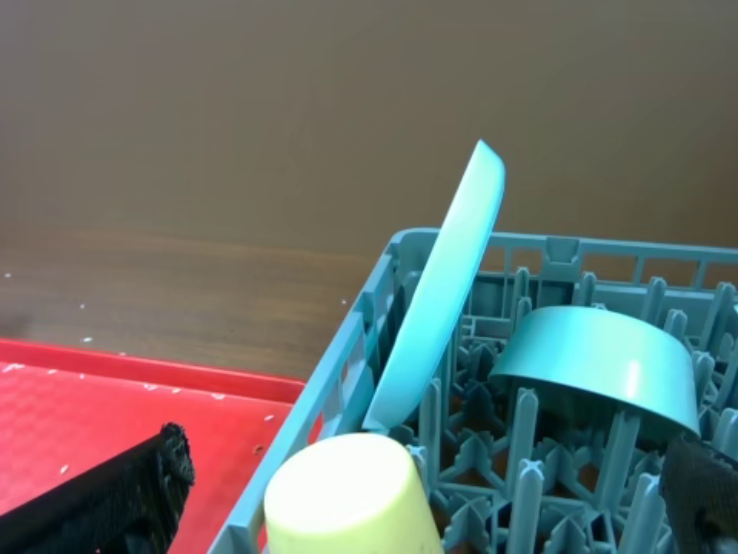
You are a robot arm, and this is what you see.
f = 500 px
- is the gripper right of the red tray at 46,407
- yes
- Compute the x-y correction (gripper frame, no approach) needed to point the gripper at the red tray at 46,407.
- Shift 291mm to the left and 177mm down.
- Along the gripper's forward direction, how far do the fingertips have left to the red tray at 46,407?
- About 227mm, forward only.
